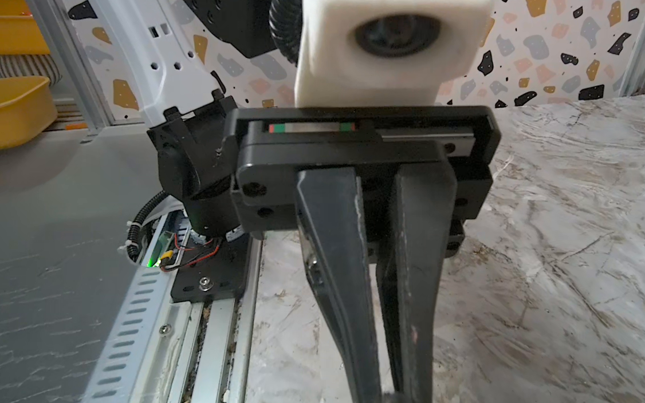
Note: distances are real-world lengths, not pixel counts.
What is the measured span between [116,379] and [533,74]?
0.777 metres

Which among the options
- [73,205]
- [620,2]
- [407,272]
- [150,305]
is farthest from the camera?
[620,2]

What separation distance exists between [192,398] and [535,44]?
2.442 feet

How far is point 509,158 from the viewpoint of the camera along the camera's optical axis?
0.543 metres

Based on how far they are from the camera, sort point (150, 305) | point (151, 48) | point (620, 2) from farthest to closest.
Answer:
point (620, 2), point (150, 305), point (151, 48)

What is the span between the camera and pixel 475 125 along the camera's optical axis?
0.468ft

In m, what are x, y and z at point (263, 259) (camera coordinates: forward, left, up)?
(0.447, 0.061, -0.060)

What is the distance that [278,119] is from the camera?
5.50 inches

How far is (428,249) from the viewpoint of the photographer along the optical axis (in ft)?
0.391

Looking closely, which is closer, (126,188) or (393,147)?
(393,147)

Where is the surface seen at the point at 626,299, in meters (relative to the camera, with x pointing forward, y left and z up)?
(0.340, -0.304, -0.092)

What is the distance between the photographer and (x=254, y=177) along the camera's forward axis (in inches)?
5.34

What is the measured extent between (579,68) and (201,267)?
75.7cm

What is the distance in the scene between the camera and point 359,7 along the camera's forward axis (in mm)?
71

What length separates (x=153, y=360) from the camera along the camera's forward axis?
0.368m

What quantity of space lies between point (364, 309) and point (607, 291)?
0.369 m

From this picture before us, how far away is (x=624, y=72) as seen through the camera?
690 millimetres

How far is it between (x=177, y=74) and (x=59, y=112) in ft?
1.761

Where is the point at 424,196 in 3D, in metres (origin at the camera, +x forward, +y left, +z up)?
(0.125, -0.035, 0.002)

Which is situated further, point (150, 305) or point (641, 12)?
point (641, 12)

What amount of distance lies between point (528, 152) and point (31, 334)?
2.052ft

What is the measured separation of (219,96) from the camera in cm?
39.9

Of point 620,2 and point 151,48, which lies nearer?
point 151,48
